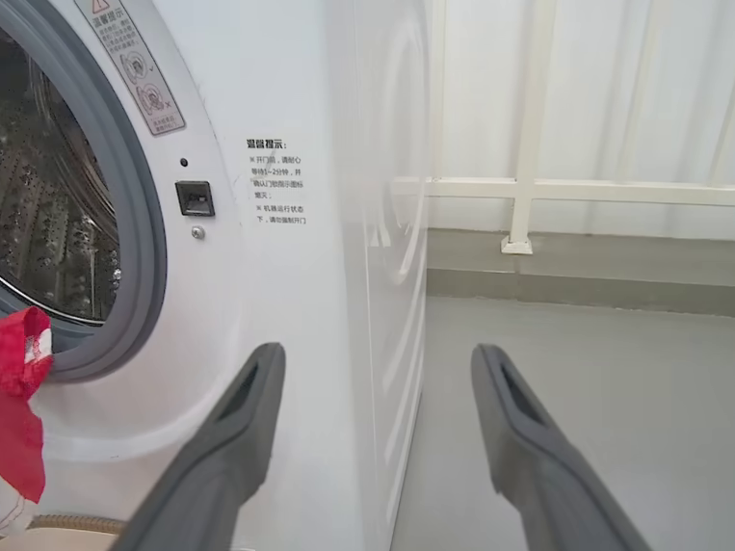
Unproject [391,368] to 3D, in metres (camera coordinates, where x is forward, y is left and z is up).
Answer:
(0.432, -0.020, -0.085)

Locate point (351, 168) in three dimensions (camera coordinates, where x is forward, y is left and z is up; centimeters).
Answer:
(26.1, 1.0, 5.9)

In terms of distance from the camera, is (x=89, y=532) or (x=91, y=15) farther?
(x=89, y=532)

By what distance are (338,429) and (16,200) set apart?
19.76 inches

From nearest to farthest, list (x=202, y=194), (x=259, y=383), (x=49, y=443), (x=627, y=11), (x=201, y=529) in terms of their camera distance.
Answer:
1. (x=201, y=529)
2. (x=259, y=383)
3. (x=202, y=194)
4. (x=49, y=443)
5. (x=627, y=11)

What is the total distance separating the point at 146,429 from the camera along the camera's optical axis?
15.31 inches

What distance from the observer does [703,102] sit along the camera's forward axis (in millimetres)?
983

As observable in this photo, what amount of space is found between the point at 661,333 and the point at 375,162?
2.936ft

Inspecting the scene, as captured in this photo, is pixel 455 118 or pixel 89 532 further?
pixel 455 118

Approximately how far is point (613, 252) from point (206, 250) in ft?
3.585

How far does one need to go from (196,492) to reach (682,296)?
3.926ft

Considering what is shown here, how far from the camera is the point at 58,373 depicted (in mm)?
388

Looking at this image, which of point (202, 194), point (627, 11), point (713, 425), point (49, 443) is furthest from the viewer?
point (627, 11)

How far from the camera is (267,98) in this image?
229 mm

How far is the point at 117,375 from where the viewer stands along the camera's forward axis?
0.375m

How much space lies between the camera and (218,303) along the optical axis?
0.314m

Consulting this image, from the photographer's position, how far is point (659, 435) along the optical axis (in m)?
0.701

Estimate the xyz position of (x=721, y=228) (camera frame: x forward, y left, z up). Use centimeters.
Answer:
(114.2, -85.5, 11.3)

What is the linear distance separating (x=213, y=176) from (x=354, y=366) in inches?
5.71

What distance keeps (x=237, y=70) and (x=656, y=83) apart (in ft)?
3.467

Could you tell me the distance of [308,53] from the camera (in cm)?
21.6

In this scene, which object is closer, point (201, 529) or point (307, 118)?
point (201, 529)

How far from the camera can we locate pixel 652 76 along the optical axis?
98.6 centimetres
